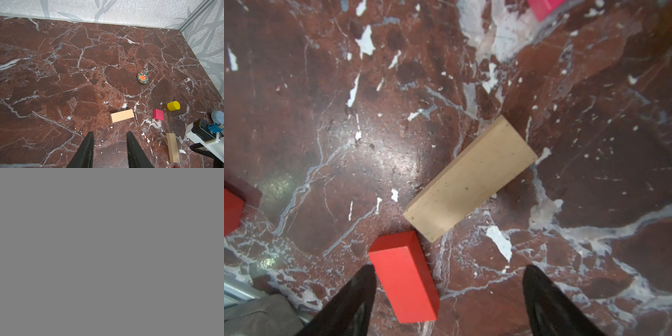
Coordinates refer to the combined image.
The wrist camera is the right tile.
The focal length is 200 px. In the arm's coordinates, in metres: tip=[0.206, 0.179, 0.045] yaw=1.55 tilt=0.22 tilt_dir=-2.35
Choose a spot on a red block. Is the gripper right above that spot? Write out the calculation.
Red block: pixel (404, 276)
Spot straight below the gripper: (454, 223)
Offset right in the picture ≈ -0.030 m
Offset up in the picture ≈ -0.031 m
Picture right, in the arm's axes = (cos(yaw), sin(yaw)) = (cos(1.55), sin(1.55)) = (0.021, 1.000)
Picture up, in the arm's axes = (-sin(yaw), cos(yaw)) = (-1.000, 0.021)
Move = offset right × picture right + offset up × picture up = -0.030 × (0.021, 1.000) + (-0.031) × (-1.000, 0.021) = (0.030, -0.031) m
Goal = tip + move = (0.206, 0.179) + (0.030, -0.031) = (0.236, 0.148) m
Length of the move = √(0.030² + (-0.031)²) = 0.043 m
Lined up (within 0.02 m)? 0.043 ≥ 0.02, so no
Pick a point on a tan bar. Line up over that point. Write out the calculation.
Tan bar: pixel (469, 180)
Spot straight below the gripper: (454, 223)
Offset right in the picture ≈ 0.009 m
Offset up in the picture ≈ 0.036 m
Picture right, in the arm's axes = (cos(yaw), sin(yaw)) = (cos(1.55), sin(1.55)) = (0.021, 1.000)
Picture up, in the arm's axes = (-sin(yaw), cos(yaw)) = (-1.000, 0.021)
Move = offset right × picture right + offset up × picture up = 0.009 × (0.021, 1.000) + 0.036 × (-1.000, 0.021) = (-0.036, 0.010) m
Goal = tip + move = (0.206, 0.179) + (-0.036, 0.010) = (0.170, 0.189) m
Length of the move = √((-0.036)² + 0.010²) = 0.037 m
Lined up already (within 0.02 m)? 0.037 ≥ 0.02, so no
